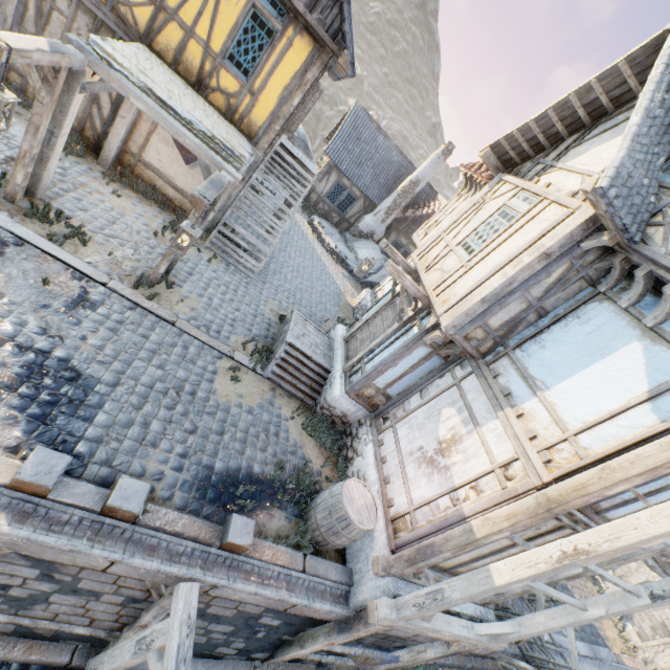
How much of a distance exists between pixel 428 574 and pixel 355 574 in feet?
4.61

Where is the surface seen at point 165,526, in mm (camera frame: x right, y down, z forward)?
(-2334, 2638, 4625)

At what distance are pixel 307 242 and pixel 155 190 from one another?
810cm

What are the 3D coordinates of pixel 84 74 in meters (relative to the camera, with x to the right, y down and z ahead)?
(-4.23, -4.39, 5.65)

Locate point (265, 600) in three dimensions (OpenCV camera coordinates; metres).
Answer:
(-1.08, 4.10, 5.18)

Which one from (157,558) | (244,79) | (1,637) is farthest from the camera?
(244,79)

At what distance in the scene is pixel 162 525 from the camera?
181 inches

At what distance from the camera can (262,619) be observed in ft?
19.6

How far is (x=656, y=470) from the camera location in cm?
398

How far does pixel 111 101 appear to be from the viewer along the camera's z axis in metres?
8.39

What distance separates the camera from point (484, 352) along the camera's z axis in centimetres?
686

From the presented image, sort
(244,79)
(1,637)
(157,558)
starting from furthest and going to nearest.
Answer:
1. (244,79)
2. (1,637)
3. (157,558)

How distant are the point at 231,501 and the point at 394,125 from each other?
80878 mm

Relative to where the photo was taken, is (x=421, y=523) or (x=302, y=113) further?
(x=302, y=113)

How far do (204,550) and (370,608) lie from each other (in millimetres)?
2823

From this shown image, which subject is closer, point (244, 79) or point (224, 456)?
point (224, 456)

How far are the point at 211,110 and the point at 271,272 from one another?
5.10 metres

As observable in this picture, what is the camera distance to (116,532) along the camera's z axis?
4.30m

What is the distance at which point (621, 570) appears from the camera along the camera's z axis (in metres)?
27.7

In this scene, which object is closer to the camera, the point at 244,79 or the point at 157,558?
the point at 157,558

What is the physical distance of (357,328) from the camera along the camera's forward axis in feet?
32.6

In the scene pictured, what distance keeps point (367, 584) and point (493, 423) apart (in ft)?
11.8

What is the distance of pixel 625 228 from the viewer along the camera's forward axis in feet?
16.3
